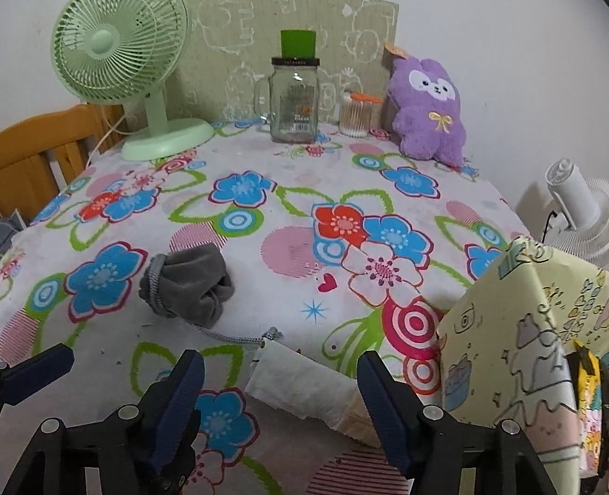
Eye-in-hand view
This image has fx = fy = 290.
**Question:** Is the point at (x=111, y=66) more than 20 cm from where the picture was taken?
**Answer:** yes

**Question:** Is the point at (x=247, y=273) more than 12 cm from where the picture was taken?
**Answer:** yes

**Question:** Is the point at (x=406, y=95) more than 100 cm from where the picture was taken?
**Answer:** no

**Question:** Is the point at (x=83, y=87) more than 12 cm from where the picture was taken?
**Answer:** yes

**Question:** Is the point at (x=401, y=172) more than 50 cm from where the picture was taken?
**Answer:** no

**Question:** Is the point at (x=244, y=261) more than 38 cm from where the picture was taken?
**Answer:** no

